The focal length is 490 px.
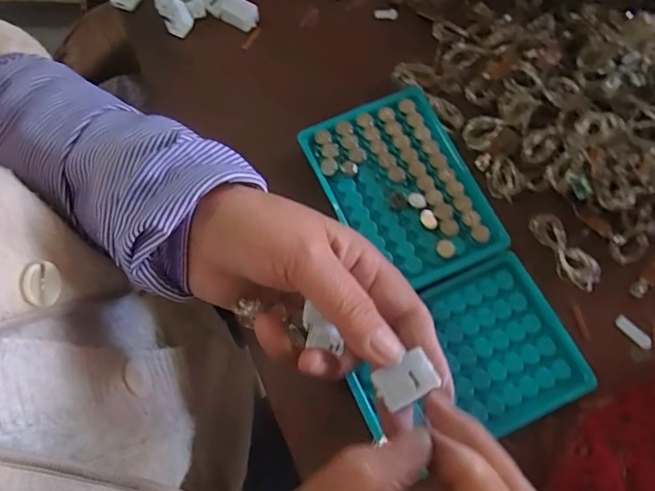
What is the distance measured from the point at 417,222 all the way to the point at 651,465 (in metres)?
0.195

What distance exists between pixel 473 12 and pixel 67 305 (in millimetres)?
360

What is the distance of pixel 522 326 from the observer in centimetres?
31.1

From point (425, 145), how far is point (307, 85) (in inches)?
4.23

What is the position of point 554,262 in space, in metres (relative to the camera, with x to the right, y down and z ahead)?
(0.153, 0.012, 0.336)

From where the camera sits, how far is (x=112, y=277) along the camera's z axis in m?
0.286

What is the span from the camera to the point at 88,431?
0.243 m

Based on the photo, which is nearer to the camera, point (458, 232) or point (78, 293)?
point (78, 293)

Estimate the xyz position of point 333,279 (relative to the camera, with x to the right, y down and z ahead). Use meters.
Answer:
(0.002, 0.016, 0.222)

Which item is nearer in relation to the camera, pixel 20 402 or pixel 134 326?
pixel 20 402

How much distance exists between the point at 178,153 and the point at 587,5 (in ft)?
1.041

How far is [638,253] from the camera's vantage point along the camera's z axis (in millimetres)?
332

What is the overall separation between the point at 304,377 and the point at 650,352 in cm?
22.0

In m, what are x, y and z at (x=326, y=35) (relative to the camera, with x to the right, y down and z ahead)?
(-0.001, -0.166, 0.394)

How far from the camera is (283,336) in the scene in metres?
0.247

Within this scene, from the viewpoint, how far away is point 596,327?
12.81 inches

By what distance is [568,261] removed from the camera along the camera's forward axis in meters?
0.329

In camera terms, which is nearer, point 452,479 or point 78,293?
point 452,479

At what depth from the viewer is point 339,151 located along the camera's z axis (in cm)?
34.3

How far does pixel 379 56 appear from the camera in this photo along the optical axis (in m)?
0.383

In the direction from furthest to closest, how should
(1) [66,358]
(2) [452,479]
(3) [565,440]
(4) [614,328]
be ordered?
(4) [614,328]
(3) [565,440]
(1) [66,358]
(2) [452,479]

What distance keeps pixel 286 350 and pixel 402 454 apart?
9.1 cm

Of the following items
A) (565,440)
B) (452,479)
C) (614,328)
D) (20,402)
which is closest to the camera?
(452,479)
